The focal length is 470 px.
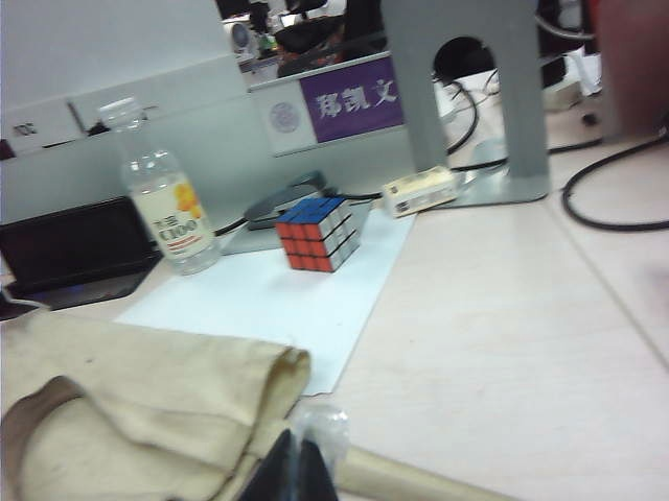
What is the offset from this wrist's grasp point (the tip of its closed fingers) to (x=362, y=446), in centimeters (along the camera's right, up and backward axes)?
(2.2, -8.0, -18.8)

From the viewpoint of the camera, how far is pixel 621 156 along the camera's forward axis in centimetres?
52.9

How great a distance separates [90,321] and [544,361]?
1.371ft

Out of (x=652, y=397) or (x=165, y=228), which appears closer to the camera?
(x=652, y=397)

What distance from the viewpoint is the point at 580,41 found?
724 millimetres

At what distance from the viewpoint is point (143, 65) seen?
73.0 centimetres

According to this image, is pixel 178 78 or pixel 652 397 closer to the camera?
pixel 652 397

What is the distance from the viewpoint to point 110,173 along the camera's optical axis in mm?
644

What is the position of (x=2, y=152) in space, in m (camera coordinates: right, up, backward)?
(-0.699, 0.199, -0.985)

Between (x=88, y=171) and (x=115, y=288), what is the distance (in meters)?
0.175

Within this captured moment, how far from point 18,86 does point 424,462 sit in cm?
92.2

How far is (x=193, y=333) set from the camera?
0.419m

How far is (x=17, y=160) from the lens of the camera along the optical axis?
0.646 meters

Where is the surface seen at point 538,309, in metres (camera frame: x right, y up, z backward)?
(0.145, -0.044, -0.348)

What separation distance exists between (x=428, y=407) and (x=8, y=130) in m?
0.959

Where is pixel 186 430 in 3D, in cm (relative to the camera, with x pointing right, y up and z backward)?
(-10.3, -12.1, -31.9)

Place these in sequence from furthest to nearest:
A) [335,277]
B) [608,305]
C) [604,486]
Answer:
[335,277]
[608,305]
[604,486]

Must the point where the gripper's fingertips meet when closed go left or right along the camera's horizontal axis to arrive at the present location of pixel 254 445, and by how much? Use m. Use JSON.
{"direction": "left", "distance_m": 0.045}

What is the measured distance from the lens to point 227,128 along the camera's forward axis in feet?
1.966

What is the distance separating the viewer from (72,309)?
1.875 ft

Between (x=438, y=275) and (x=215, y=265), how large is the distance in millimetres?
276

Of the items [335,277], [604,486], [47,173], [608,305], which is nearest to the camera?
[604,486]

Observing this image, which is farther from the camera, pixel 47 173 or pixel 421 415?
pixel 47 173

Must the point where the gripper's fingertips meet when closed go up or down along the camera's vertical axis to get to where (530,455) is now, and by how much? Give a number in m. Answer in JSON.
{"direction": "down", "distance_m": 0.071}

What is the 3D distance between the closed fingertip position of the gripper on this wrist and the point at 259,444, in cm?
22.6

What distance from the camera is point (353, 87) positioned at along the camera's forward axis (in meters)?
0.556

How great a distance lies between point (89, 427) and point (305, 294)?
0.668ft
